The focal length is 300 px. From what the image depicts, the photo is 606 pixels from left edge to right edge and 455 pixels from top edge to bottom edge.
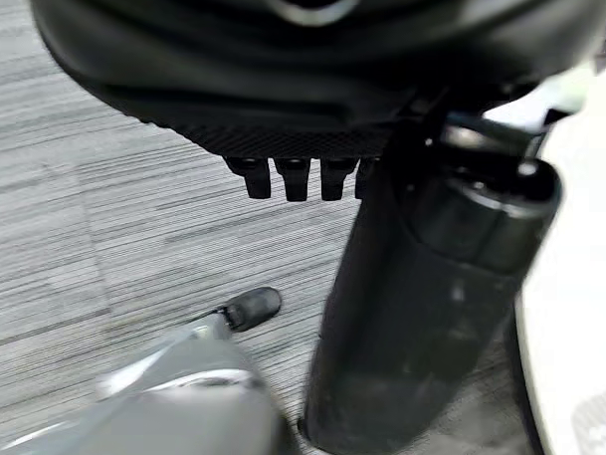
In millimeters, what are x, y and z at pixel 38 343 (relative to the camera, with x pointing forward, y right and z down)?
(568, -484, 214)

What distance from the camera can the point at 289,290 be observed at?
0.627 metres

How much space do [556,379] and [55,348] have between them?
75.9 centimetres

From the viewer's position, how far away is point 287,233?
0.657 meters

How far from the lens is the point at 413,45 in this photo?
49mm

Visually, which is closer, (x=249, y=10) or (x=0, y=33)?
(x=249, y=10)

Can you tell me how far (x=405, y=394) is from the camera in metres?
0.068

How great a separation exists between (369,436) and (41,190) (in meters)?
0.786

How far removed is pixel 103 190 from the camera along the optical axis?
2.117 feet

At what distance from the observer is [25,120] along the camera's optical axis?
2.187ft

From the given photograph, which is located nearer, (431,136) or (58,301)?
(431,136)

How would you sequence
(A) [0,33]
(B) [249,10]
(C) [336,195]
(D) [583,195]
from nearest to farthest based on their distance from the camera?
(B) [249,10] < (C) [336,195] < (D) [583,195] < (A) [0,33]

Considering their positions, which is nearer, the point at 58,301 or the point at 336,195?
the point at 336,195

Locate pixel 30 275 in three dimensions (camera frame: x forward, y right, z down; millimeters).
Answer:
(595, -516, 91)

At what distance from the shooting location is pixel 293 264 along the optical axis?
0.641 meters

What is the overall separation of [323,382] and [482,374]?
0.717 metres

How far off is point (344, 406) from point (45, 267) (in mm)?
725

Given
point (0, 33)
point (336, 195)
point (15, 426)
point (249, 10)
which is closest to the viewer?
point (249, 10)

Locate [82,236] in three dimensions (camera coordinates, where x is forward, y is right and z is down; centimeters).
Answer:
(62.0, -43.4, 1.8)

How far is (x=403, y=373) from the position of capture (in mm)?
67

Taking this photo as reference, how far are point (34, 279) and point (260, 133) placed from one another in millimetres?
729

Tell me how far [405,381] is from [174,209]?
65.3 centimetres

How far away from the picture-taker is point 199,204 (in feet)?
2.149
